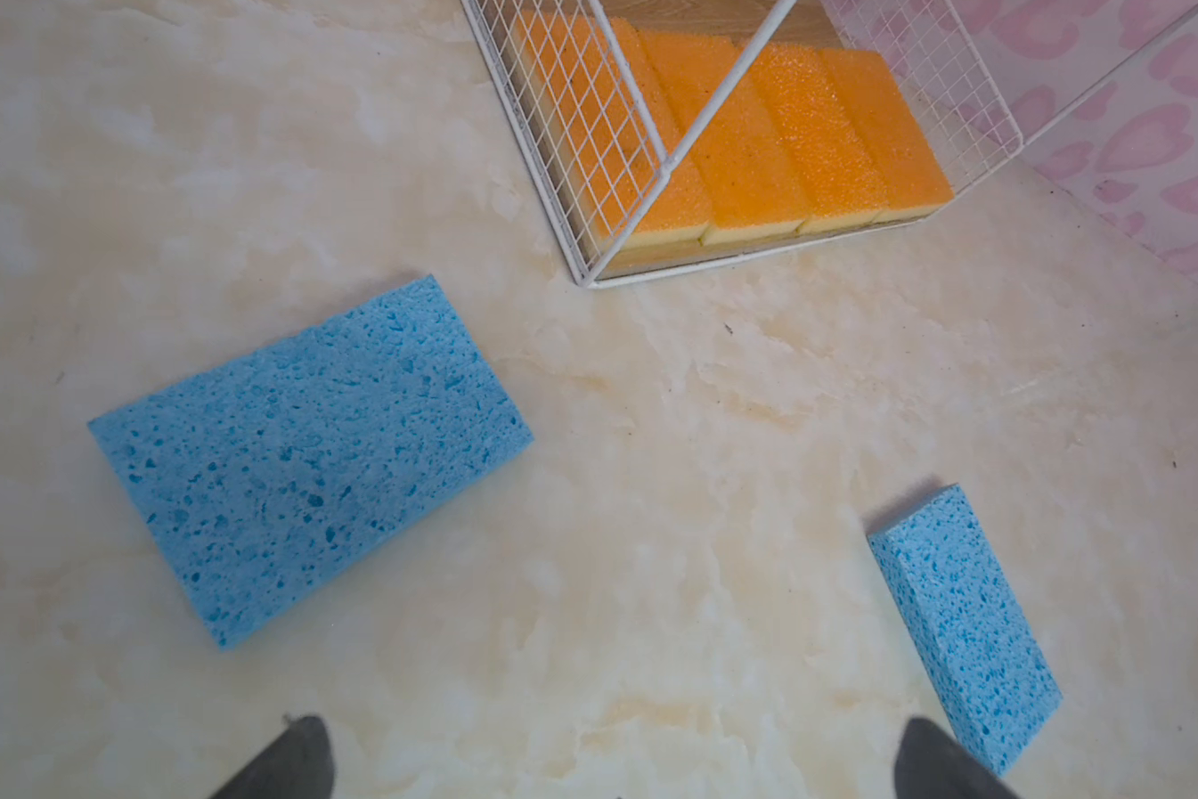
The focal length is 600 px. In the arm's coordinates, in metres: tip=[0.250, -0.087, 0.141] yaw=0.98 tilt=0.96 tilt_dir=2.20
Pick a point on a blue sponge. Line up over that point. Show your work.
Blue sponge: at (289, 457)
Spot straight below the gripper: (430, 721)
Error right in the picture: about -0.057 m
Error up in the picture: about 0.076 m
Picture right, in the arm's axes = (cos(yaw), sin(yaw)) = (cos(0.98), sin(0.98)) = (0.557, 0.830)
Picture up, in the arm's axes = (-sin(yaw), cos(yaw)) = (-0.830, 0.557)
Move = error right * picture right + error up * picture up = -0.057 * (0.557, 0.830) + 0.076 * (-0.830, 0.557) = (-0.095, -0.005) m
Goal = tip + move = (0.250, -0.087) + (-0.095, -0.005) = (0.155, -0.092) m
Distance to move = sqrt((-0.095)^2 + (-0.005)^2) = 0.095 m
Lined up to begin with (within 0.02 m)? 0.095 >= 0.02, so no
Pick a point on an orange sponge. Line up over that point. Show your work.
Orange sponge: at (876, 108)
Spot straight below the gripper: (430, 721)
Error right in the picture: about 0.249 m
Error up in the picture: about 0.343 m
Picture right, in the arm's axes = (cos(yaw), sin(yaw)) = (cos(0.98), sin(0.98)) = (0.557, 0.830)
Picture up, in the arm's axes = (-sin(yaw), cos(yaw)) = (-0.830, 0.557)
Move = error right * picture right + error up * picture up = 0.249 * (0.557, 0.830) + 0.343 * (-0.830, 0.557) = (-0.146, 0.398) m
Goal = tip + move = (0.250, -0.087) + (-0.146, 0.398) = (0.104, 0.311) m
Distance to move = sqrt((-0.146)^2 + 0.398^2) = 0.424 m
Lined up to begin with (within 0.02 m)? 0.424 >= 0.02, so no
